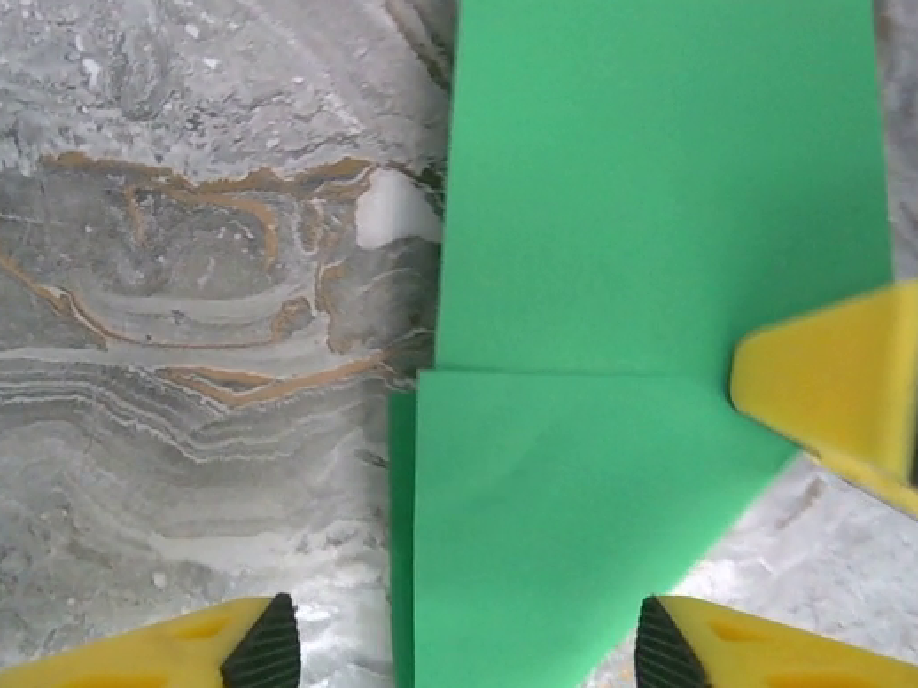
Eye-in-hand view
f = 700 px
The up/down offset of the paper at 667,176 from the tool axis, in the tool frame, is 0.044 m up.
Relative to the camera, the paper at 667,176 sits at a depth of 0.158 m.
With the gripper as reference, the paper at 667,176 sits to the right.
